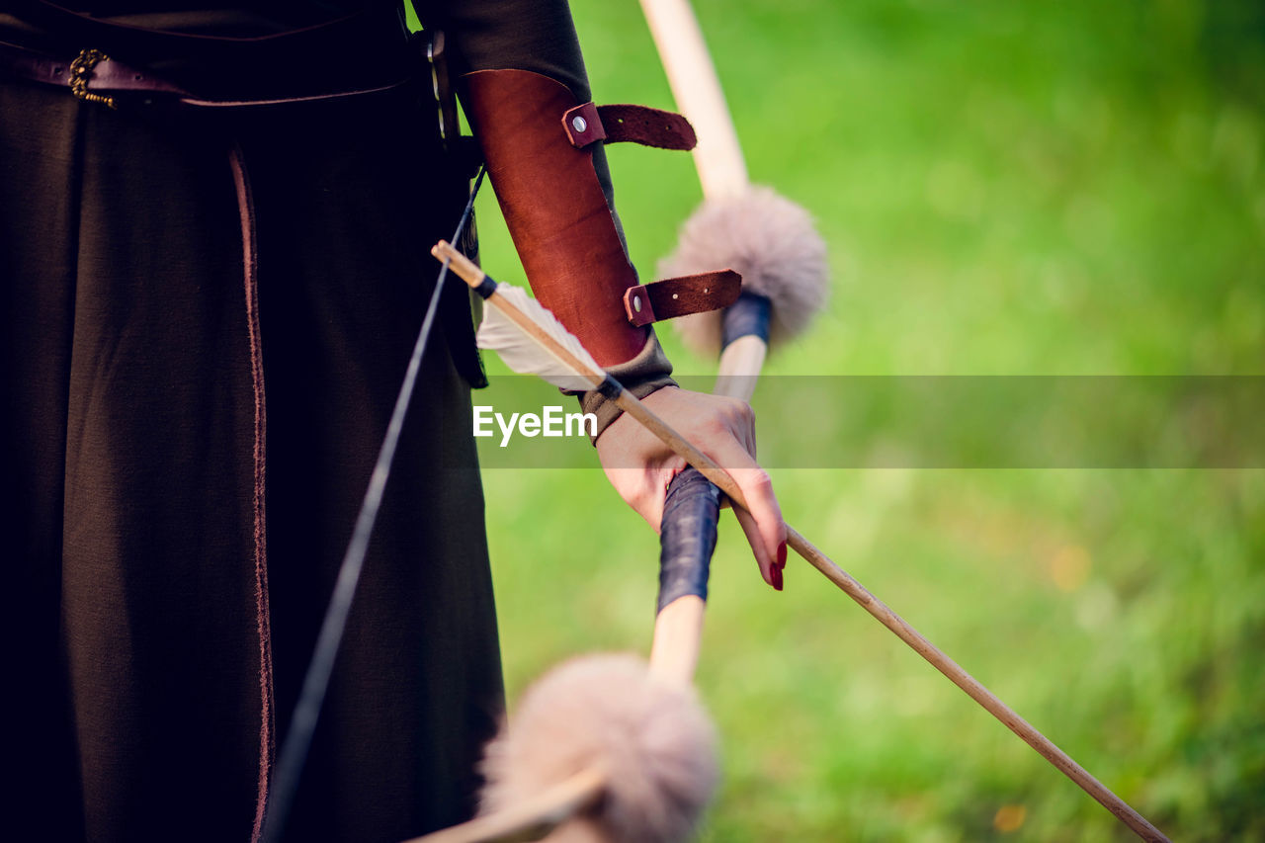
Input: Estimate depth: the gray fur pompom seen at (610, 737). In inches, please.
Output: 33.9 in
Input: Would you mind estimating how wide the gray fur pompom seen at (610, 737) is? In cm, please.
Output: 11.5 cm
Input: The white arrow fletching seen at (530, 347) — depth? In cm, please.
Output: 104.9 cm
